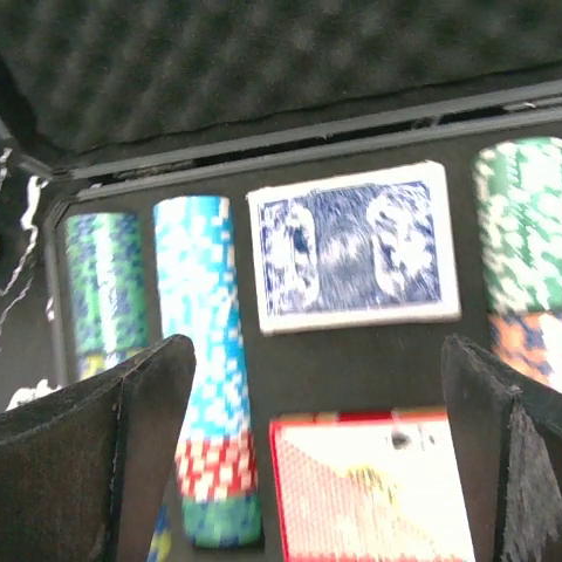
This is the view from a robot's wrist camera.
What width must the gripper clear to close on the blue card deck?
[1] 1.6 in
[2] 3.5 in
2
